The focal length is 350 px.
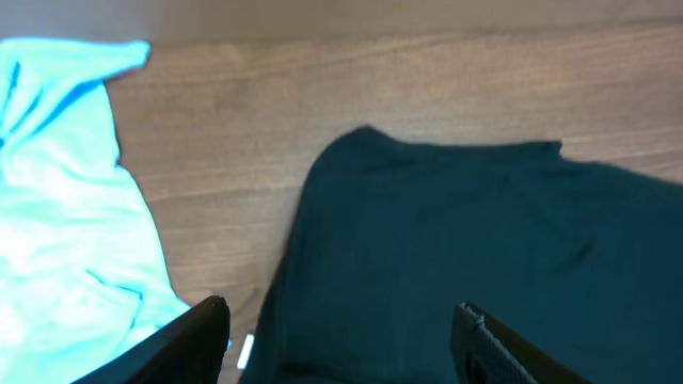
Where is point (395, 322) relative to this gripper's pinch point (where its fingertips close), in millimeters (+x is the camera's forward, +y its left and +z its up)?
(200, -46, -77)

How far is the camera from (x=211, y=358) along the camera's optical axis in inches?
3.30

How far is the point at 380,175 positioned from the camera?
318 millimetres

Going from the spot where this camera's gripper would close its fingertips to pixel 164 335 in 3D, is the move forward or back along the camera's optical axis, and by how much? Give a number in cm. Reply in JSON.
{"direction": "back", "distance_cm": 2.7}

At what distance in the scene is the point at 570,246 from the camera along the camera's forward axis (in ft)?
1.043

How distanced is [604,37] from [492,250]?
28.4cm

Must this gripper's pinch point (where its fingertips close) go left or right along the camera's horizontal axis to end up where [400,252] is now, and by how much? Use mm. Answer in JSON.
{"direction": "right", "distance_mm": 53}

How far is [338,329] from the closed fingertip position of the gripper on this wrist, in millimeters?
212

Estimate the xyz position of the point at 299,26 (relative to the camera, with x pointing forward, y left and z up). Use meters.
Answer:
(0.349, 0.044, 0.169)

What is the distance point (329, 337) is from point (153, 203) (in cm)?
20.1

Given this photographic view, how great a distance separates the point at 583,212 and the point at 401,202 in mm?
175

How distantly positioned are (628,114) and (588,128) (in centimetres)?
4.9

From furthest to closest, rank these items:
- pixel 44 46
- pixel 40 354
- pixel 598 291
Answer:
pixel 44 46, pixel 598 291, pixel 40 354

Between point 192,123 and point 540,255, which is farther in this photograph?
point 192,123

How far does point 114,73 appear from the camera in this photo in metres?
0.348

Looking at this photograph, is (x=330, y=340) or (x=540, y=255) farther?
(x=540, y=255)

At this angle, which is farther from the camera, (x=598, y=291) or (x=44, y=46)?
(x=44, y=46)

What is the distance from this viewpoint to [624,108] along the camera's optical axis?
14.24 inches

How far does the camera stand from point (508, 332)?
0.073 meters

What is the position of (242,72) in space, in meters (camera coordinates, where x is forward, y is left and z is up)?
(0.360, 0.104, 0.126)

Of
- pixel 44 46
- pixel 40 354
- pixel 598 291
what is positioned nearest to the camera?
pixel 40 354

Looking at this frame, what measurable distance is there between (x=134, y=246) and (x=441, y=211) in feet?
0.908

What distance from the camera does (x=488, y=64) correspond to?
1.218 feet

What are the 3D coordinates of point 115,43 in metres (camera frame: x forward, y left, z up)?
(0.352, 0.233, 0.154)

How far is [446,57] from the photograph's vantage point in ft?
1.221

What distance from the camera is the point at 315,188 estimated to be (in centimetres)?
31.2

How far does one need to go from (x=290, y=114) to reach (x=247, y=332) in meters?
0.207
